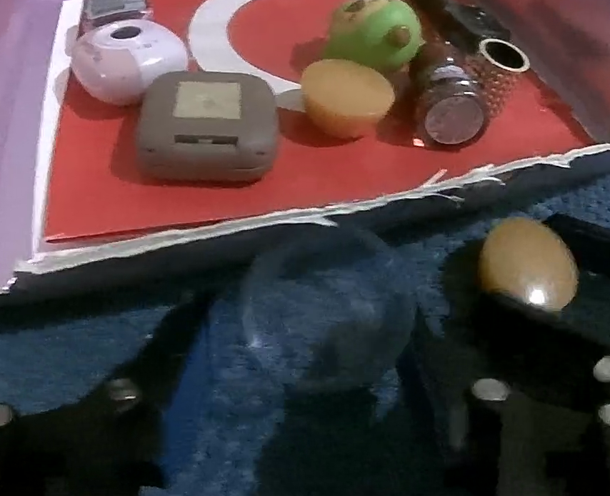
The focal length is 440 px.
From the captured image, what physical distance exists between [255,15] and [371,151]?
0.11 metres

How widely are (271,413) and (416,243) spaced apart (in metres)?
0.07

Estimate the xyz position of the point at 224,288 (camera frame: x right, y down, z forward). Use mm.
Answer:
(-24, 12, 131)

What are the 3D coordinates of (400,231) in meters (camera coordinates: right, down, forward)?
(0.033, -0.005, 0.150)

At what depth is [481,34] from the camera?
0.20 meters

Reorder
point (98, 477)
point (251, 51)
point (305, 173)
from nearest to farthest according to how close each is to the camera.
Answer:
point (98, 477) < point (305, 173) < point (251, 51)

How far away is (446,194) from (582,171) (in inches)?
3.36

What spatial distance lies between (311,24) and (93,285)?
178 millimetres

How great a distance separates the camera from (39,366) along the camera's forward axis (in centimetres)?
10.8

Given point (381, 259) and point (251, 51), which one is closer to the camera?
point (381, 259)

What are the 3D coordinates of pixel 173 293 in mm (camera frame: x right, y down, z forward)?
(-39, 14, 128)

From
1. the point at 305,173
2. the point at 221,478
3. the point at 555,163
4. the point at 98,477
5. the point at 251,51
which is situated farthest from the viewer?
the point at 251,51

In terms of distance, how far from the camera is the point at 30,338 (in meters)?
0.11

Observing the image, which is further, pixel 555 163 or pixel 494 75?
pixel 494 75

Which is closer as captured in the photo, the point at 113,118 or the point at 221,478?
the point at 221,478

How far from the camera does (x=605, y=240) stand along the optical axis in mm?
132

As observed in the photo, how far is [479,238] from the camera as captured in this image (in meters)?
0.15

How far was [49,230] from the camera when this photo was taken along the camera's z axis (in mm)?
127

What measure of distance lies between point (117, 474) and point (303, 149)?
0.430ft

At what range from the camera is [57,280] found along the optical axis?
0.311 ft

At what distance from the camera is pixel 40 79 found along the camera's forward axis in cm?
16.7

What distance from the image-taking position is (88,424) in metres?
0.07

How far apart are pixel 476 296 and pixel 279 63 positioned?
0.440ft
